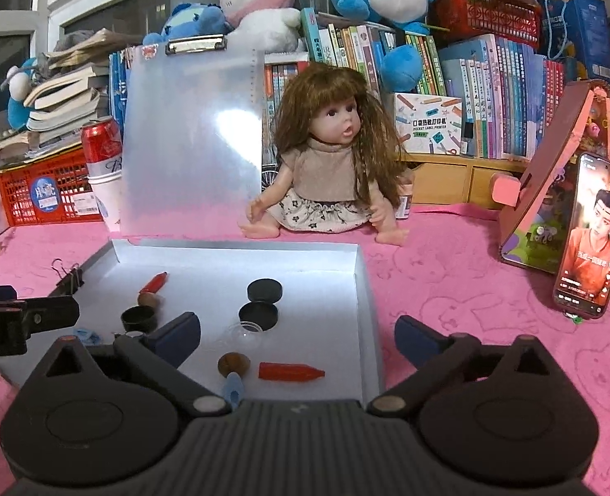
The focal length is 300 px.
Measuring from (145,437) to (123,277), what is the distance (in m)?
0.322

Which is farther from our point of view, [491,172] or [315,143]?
[491,172]

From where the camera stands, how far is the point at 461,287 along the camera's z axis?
0.298 meters

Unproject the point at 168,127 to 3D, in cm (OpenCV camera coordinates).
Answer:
(-20.8, -18.3, 41.4)

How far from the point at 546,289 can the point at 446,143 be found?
0.285 metres

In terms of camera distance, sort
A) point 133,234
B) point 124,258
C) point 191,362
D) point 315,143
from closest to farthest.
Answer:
point 191,362 < point 124,258 < point 315,143 < point 133,234

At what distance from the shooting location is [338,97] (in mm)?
337

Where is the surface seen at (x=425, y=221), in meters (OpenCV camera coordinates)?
(0.182, -0.039, 0.443)

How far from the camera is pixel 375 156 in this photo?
388 mm

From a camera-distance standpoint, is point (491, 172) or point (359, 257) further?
point (491, 172)

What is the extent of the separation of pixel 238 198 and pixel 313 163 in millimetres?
117

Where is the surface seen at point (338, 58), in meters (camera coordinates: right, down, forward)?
(0.058, -0.318, 0.448)

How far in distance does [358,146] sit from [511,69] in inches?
14.29

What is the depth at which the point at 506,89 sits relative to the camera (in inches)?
16.41

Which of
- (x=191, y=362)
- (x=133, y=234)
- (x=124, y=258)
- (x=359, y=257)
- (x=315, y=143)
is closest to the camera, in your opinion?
(x=191, y=362)

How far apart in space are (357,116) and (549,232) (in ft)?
0.936

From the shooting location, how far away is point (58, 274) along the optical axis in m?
0.322

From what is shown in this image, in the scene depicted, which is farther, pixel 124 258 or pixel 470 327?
pixel 124 258

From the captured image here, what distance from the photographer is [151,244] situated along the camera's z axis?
333 mm

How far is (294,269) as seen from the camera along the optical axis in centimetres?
32.2

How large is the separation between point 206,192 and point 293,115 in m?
0.168

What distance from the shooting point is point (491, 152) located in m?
0.455

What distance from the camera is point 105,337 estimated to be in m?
0.228
